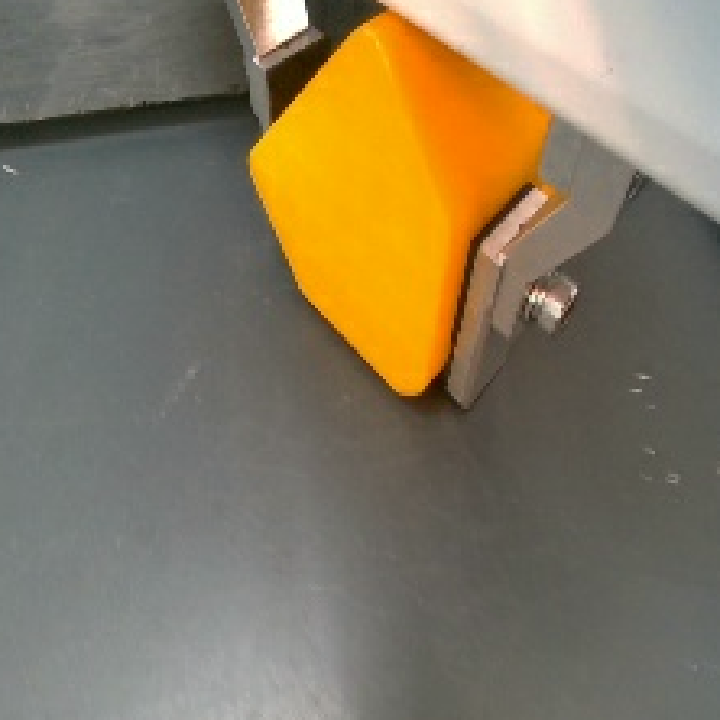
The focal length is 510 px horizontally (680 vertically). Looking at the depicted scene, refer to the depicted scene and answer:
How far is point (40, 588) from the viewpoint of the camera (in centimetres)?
11.5

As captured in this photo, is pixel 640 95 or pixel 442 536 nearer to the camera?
pixel 640 95

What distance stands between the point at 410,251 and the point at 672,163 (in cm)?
5.3

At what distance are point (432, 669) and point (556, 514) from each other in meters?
0.041

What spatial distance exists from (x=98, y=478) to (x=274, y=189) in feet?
0.239

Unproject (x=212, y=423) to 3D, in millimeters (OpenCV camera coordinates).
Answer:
(-39, 13, 134)

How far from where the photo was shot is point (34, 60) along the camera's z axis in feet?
0.589

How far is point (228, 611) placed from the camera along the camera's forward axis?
0.369 feet

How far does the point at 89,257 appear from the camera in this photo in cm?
16.2

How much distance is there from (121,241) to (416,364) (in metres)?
0.105

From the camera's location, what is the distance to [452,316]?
11.8 cm

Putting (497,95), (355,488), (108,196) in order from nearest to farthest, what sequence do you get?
1. (497,95)
2. (355,488)
3. (108,196)

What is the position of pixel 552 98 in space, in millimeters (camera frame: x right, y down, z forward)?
(27, -27, 72)

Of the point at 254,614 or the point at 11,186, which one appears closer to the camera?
the point at 254,614

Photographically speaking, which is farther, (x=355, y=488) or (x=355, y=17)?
(x=355, y=17)

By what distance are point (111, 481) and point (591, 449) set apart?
0.122m

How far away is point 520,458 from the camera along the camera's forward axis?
12.9cm

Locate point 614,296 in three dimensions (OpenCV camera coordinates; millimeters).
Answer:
(75, -14, 152)

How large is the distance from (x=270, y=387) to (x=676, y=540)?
0.339 feet

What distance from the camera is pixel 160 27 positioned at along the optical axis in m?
0.181

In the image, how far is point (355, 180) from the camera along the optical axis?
0.113m

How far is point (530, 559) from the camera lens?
117 millimetres

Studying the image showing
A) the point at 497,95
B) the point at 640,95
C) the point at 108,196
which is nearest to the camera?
the point at 640,95
